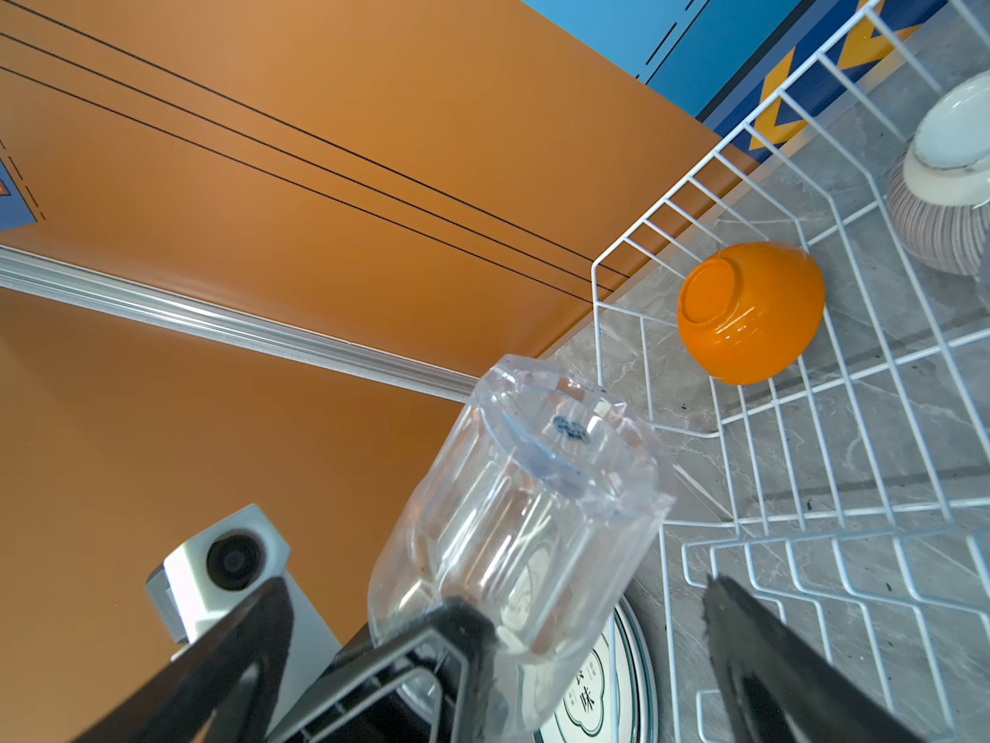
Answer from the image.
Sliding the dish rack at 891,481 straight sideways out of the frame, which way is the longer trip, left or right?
left
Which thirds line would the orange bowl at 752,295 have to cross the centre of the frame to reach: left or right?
left
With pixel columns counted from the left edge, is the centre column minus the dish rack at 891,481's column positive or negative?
negative
